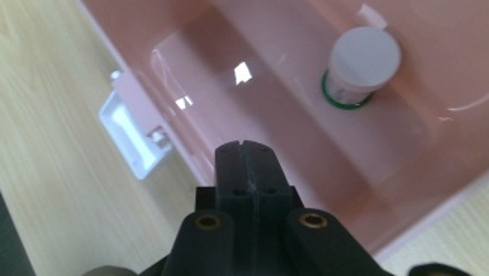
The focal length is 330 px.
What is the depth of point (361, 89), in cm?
20.6
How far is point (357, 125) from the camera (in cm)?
24.9
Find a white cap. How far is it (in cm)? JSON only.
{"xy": [364, 62], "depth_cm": 20.1}
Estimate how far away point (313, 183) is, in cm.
24.8
